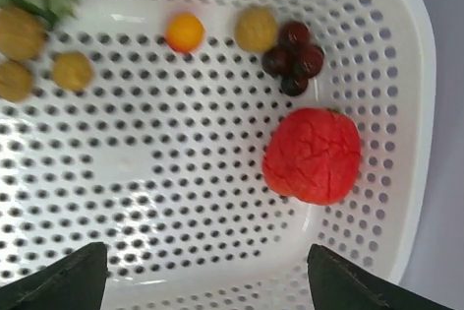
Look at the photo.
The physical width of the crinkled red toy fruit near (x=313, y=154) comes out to 2.4 inches.
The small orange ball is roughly 0.9 inches across.
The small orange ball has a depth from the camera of 9.3 inches.
